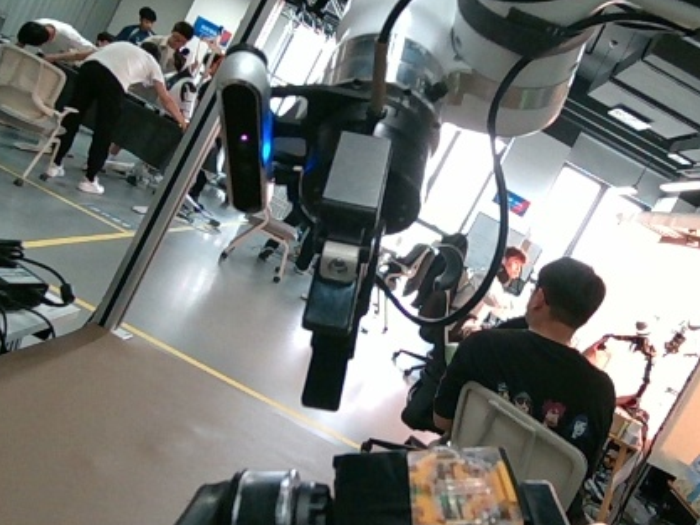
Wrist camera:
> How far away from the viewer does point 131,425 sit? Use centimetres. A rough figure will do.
Around 98cm.
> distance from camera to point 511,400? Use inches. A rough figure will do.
It's about 75in away.
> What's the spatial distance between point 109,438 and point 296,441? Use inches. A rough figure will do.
Approximately 14in.
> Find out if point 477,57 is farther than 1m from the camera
no
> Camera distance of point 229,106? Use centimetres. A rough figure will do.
38cm, roughly.
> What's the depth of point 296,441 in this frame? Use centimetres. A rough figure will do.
119cm, roughly.
